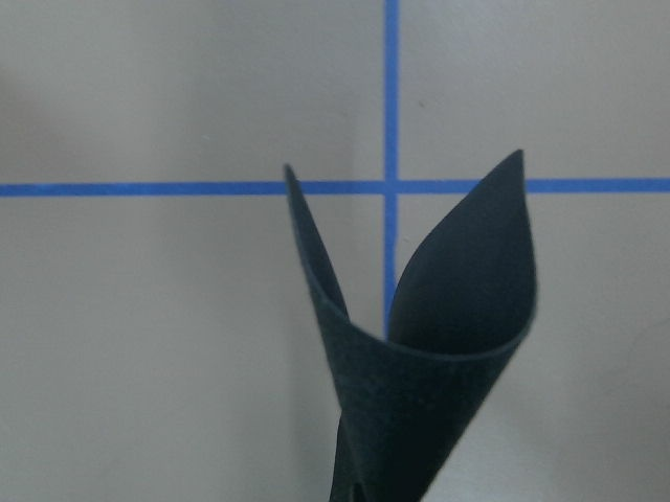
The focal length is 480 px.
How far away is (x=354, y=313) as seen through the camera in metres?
0.366

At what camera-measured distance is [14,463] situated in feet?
1.356

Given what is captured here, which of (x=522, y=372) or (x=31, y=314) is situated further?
(x=31, y=314)

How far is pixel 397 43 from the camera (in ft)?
1.086

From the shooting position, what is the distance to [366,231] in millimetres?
354

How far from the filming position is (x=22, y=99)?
0.364 m

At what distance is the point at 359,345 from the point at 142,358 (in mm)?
333

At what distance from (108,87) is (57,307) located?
17.9 cm

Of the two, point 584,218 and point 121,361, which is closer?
point 584,218

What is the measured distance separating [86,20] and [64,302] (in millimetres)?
216

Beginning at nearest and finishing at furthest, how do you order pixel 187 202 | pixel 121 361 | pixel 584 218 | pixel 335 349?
pixel 335 349
pixel 584 218
pixel 187 202
pixel 121 361

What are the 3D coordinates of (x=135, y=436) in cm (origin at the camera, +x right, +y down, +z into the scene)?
(-16.5, 15.5, 39.8)

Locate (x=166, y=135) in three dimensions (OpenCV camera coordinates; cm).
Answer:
(-12.4, -8.4, 35.7)

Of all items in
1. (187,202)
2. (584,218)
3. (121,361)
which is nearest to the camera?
(584,218)

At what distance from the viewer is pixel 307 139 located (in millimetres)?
348

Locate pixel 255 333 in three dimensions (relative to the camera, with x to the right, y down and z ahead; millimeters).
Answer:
(-61, 65, 375)

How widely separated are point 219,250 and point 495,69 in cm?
23.6

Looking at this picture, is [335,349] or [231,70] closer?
[335,349]

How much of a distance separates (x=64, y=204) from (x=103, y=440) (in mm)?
198

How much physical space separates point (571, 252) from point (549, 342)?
68 millimetres

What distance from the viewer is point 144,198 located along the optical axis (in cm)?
36.6

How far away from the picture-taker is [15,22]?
1.164 ft

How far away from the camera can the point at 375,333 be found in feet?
1.204
